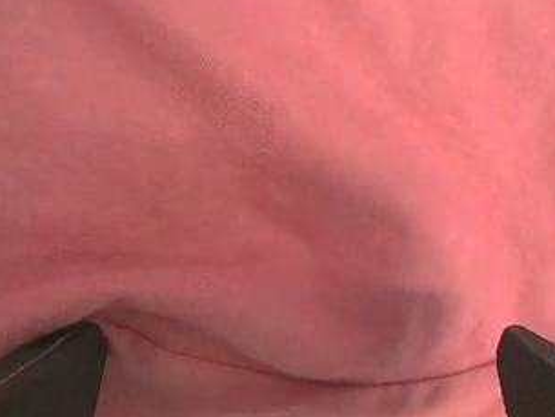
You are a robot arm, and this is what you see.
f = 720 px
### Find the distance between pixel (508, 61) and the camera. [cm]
Pixel (508, 61) sits about 17 cm away.

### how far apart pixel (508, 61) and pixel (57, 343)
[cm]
Just about 12 cm.

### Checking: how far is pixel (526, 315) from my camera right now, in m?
I'd estimate 0.18 m.

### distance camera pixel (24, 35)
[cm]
14 cm from the camera.

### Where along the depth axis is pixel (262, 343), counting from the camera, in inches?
It's 6 in away.

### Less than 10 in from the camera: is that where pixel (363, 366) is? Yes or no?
Yes.

